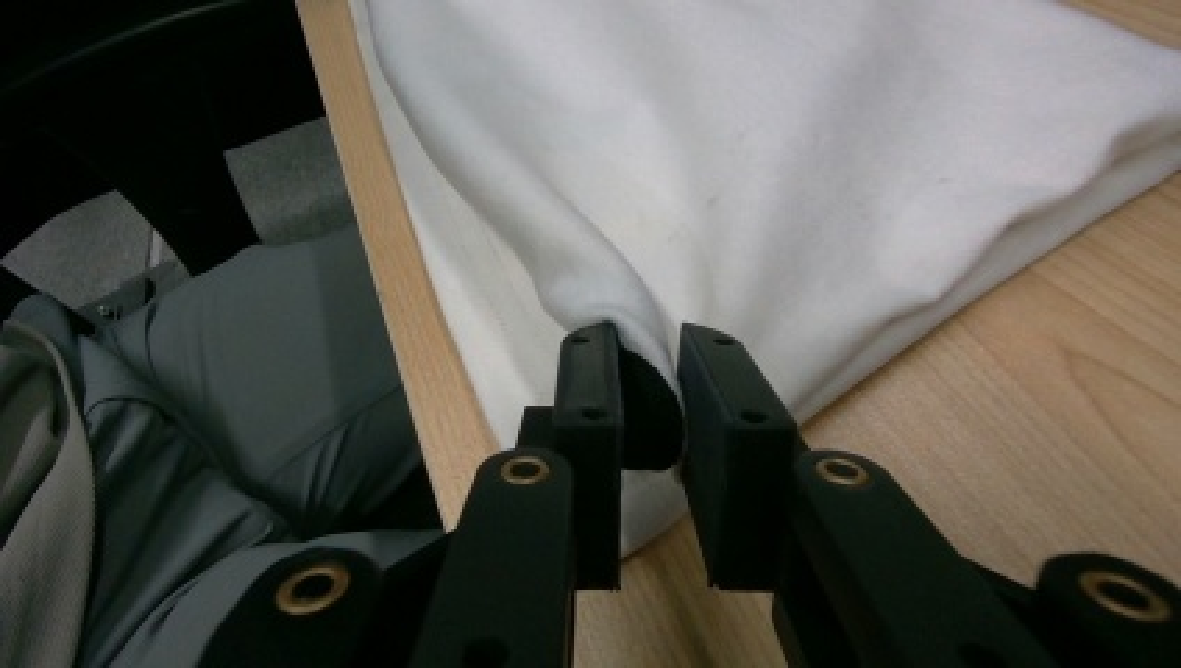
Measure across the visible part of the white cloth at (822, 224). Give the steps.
Real size ≈ 15.6 cm
Opposite edges: (416, 224), (1084, 224)
Size in pixels = 1084 - 416 = 668 px
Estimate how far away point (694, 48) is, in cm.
16.5
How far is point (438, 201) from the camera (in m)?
0.171
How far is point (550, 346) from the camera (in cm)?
11.7
